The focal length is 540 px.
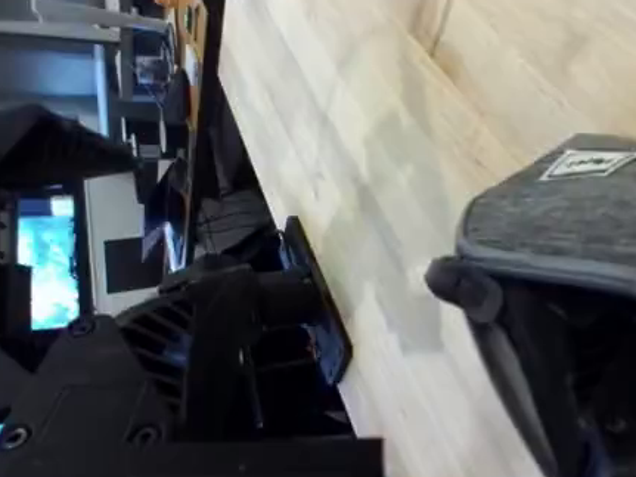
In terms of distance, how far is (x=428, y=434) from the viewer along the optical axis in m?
0.418

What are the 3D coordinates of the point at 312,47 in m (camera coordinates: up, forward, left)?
(0.201, 0.573, 0.005)

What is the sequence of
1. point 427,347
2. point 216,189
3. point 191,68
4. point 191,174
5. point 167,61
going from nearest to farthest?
1. point 427,347
2. point 191,68
3. point 191,174
4. point 167,61
5. point 216,189

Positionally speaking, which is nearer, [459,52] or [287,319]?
[459,52]

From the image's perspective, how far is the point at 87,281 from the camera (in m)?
3.132

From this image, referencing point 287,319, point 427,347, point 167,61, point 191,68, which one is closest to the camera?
point 427,347

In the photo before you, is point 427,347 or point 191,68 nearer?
point 427,347

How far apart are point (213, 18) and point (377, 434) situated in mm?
1151

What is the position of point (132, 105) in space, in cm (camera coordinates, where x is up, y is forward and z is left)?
(42.8, 181.0, 59.2)

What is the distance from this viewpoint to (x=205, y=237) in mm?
2742

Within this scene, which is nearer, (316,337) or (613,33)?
(613,33)

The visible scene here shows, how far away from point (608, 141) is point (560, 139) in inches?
1.45

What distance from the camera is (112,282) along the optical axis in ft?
7.545

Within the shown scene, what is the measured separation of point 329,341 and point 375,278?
0.403 feet

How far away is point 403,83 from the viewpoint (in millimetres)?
410

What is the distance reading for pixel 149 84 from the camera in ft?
6.397

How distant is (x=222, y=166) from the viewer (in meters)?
3.007

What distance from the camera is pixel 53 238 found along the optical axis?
3.228m

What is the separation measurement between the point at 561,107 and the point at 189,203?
157.2 centimetres

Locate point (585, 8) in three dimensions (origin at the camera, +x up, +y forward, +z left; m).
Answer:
(0.112, 0.249, -0.129)

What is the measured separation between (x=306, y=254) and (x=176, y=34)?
4.170 ft

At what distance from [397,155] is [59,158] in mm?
235

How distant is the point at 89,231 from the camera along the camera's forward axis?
307.9 cm
